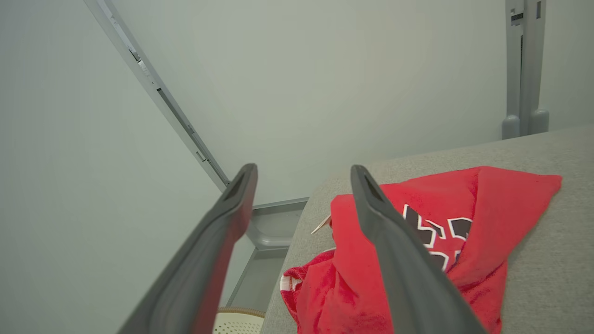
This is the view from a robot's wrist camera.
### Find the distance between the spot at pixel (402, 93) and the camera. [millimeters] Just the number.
626

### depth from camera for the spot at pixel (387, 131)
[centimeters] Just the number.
69.7

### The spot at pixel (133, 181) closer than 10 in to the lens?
no

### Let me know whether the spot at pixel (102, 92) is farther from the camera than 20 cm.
yes

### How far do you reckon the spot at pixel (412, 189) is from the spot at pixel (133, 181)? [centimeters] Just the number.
55.9

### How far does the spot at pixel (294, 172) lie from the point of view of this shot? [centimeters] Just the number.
88.7

